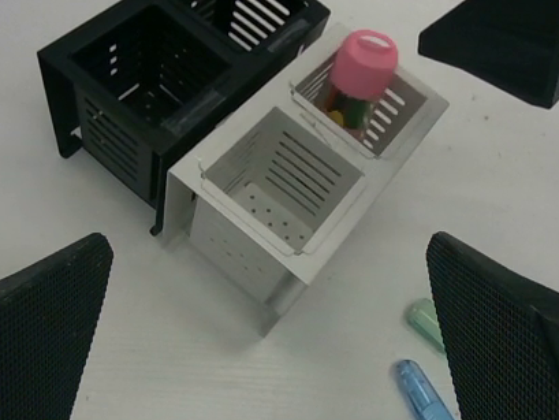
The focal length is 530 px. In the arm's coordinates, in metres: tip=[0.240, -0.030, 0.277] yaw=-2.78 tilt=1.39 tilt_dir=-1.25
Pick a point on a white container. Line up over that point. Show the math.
White container: pixel (275, 188)
Spot straight below the gripper: (189, 411)
Gap right in the image ≈ 0.049 m
Gap up in the image ≈ 0.158 m
Image right, in the arm's axes = (cos(yaw), sin(yaw)) = (cos(-2.78), sin(-2.78)) = (-0.935, -0.354)
Image up, in the arm's axes = (-sin(yaw), cos(yaw)) = (0.354, -0.935)
Move = gap right × image right + gap up × image up = 0.049 × (-0.935, -0.354) + 0.158 × (0.354, -0.935) = (0.010, -0.165) m
Target = tip + move = (0.240, -0.030) + (0.010, -0.165) = (0.250, -0.195) m
Length of the move = √(0.010² + (-0.165)²) = 0.165 m
Already lined up (within 0.02 m)? 0.165 ≥ 0.02, so no
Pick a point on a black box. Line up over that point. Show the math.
Black box: pixel (148, 75)
Spot straight below the gripper: (189, 411)
Gap right in the image ≈ -0.060 m
Gap up in the image ≈ 0.243 m
Image right, in the arm's axes = (cos(yaw), sin(yaw)) = (cos(-2.78), sin(-2.78)) = (-0.935, -0.354)
Image up, in the arm's axes = (-sin(yaw), cos(yaw)) = (0.354, -0.935)
Move = gap right × image right + gap up × image up = -0.060 × (-0.935, -0.354) + 0.243 × (0.354, -0.935) = (0.142, -0.206) m
Target = tip + move = (0.240, -0.030) + (0.142, -0.206) = (0.382, -0.236) m
Length of the move = √(0.142² + (-0.206)²) = 0.250 m
Already lined up (within 0.02 m)? 0.250 ≥ 0.02, so no
